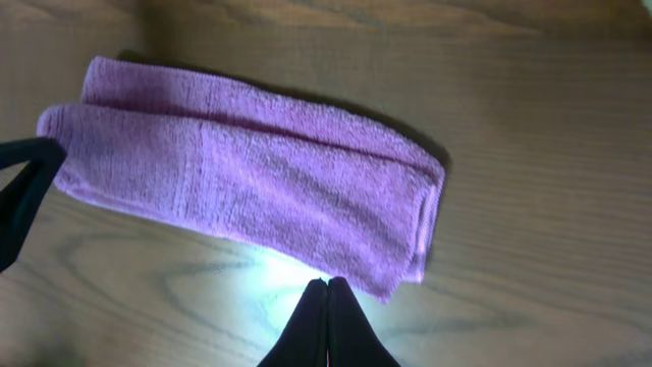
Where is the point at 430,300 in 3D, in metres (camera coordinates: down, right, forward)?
(0.084, 0.076, 0.233)

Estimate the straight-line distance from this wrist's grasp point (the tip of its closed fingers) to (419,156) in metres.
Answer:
0.144

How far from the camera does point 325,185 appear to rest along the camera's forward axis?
0.237 m

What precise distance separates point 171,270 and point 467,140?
0.847ft

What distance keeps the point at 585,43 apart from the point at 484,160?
8.4 centimetres

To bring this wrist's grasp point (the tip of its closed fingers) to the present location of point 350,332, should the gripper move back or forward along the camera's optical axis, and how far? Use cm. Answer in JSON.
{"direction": "back", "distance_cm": 3.2}

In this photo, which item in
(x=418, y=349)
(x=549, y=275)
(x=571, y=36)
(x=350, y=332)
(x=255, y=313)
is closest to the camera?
(x=350, y=332)

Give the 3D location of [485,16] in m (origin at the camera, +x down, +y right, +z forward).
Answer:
(-0.100, 0.099, 0.199)

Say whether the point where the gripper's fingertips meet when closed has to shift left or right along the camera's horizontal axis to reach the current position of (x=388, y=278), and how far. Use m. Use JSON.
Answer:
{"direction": "right", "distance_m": 0.045}

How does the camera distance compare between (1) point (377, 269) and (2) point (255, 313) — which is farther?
(2) point (255, 313)

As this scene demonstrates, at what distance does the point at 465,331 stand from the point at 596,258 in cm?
9.5

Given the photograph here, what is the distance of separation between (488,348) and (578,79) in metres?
0.183

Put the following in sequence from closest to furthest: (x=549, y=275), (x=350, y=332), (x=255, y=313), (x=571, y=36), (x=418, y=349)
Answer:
(x=350, y=332), (x=571, y=36), (x=549, y=275), (x=418, y=349), (x=255, y=313)

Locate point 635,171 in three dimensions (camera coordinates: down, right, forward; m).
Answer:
(-0.006, 0.182, 0.191)

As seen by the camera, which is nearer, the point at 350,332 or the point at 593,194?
the point at 350,332

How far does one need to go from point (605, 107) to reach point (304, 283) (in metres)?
0.227

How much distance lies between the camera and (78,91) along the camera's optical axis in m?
0.281

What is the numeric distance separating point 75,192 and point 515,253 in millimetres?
347

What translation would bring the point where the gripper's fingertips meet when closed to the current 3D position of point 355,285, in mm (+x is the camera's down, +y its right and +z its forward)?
(38, 23, 138)

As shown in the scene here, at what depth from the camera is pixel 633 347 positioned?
20.5 centimetres

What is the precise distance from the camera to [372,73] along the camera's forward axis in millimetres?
220

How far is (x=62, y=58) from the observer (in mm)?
280

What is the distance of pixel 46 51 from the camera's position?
28.4 cm

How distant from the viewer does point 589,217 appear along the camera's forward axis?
0.201 meters

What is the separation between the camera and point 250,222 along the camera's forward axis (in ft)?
0.839

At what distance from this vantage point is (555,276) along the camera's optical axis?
0.690ft
